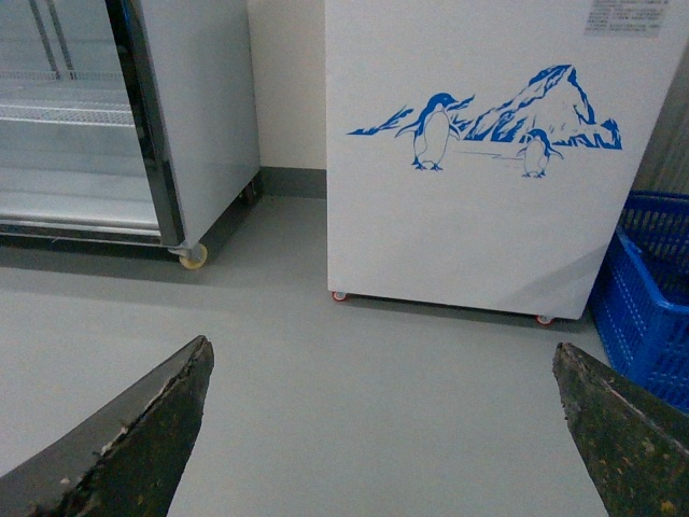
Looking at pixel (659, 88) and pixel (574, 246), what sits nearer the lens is pixel (659, 88).
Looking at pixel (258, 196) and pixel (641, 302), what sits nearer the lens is pixel (641, 302).
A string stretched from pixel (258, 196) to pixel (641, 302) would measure 1103 millimeters.
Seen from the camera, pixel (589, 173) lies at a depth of 667 millimeters.
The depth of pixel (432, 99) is 656 millimeters.
